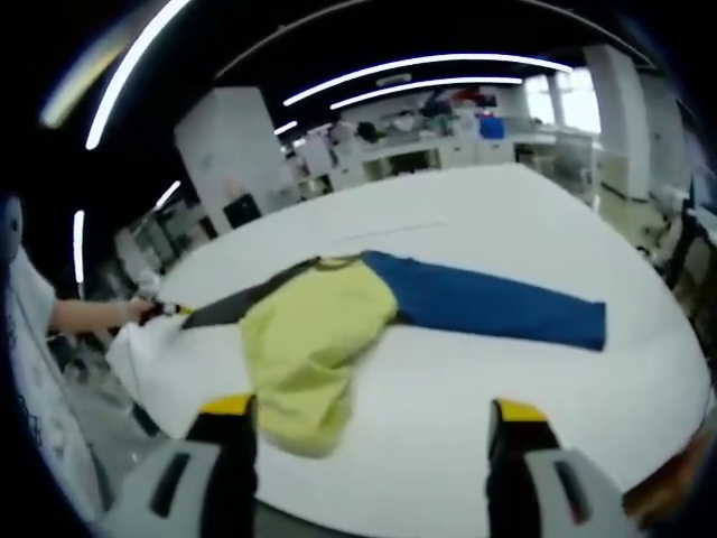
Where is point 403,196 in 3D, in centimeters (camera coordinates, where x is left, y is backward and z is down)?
(-12.1, -76.8, -32.5)

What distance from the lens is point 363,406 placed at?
0.780 feet

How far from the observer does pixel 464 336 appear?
10.59 inches

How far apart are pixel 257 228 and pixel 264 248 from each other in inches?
17.67

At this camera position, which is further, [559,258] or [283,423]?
[559,258]

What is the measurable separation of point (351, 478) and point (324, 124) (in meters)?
5.75

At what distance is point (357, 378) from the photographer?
0.27 metres

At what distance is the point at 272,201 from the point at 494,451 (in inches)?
131.16

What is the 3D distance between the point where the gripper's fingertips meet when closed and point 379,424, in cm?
12.1

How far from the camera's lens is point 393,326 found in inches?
12.57

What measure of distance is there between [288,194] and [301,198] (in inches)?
10.11

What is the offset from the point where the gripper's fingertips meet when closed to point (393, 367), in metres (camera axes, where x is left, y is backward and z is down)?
(-0.018, -0.140, 0.036)

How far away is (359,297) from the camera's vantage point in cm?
38.0

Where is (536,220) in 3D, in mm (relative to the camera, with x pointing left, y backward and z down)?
(-382, -423, -160)

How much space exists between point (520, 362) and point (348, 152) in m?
2.57

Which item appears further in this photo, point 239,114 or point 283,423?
point 239,114

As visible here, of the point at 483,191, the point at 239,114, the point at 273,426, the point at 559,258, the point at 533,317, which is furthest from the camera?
the point at 239,114

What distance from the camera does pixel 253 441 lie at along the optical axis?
77mm

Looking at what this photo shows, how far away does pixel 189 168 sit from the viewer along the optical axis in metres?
2.22

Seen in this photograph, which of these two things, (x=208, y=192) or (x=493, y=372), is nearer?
(x=493, y=372)

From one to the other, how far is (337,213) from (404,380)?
70.2cm

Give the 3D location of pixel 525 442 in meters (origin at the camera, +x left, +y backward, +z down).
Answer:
(-0.060, -0.061, 0.058)

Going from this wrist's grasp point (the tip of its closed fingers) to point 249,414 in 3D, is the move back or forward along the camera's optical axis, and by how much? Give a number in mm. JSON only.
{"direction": "back", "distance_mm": 46}

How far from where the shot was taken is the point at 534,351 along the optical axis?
21.6 cm

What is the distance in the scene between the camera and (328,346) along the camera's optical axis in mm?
268

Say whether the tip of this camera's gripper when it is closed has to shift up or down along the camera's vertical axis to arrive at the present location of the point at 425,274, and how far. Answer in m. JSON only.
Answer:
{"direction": "up", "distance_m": 0.082}

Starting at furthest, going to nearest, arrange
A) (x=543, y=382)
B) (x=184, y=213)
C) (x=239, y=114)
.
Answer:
(x=184, y=213)
(x=239, y=114)
(x=543, y=382)
